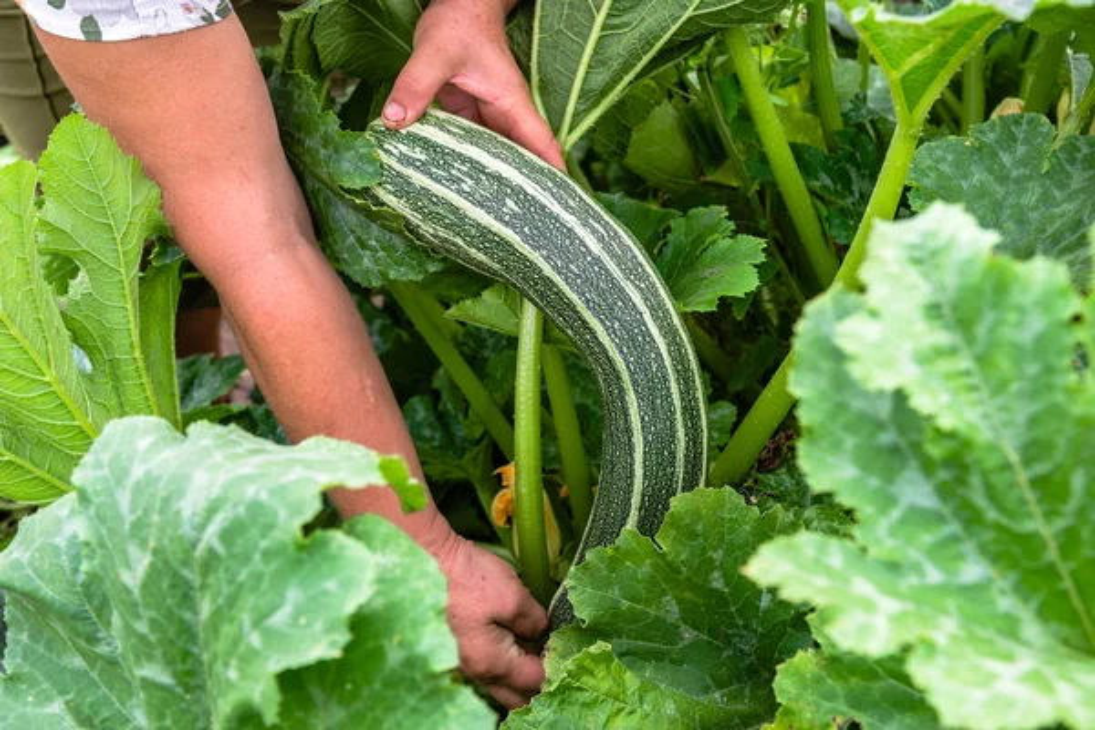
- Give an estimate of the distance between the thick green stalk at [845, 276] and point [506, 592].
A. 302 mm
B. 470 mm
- A
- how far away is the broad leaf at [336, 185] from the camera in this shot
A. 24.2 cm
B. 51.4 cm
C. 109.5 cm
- C
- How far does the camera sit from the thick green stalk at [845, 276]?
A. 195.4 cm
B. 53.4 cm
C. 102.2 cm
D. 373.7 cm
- C
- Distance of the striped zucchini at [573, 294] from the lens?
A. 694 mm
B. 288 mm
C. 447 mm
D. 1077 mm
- D
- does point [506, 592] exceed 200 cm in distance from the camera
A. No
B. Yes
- A
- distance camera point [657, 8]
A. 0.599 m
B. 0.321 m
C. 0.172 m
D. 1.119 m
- D
